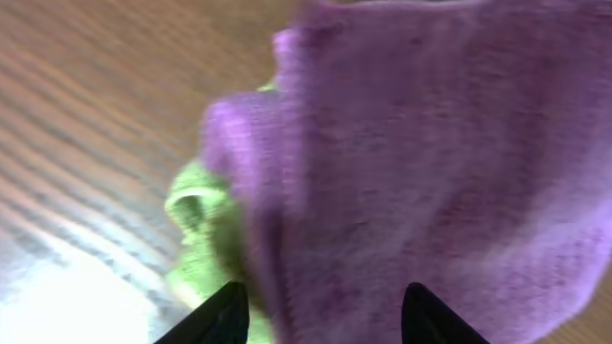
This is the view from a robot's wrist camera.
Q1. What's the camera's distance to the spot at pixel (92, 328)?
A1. 18.2 centimeters.

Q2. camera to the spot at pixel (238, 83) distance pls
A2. 19.0 centimeters.

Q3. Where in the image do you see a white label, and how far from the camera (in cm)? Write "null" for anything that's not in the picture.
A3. null

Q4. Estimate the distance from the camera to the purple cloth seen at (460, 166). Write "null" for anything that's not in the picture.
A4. 12.2 centimeters.

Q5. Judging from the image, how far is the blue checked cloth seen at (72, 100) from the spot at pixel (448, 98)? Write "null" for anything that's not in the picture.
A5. null

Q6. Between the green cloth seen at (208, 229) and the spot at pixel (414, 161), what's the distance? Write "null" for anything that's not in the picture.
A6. 7.3 centimeters.

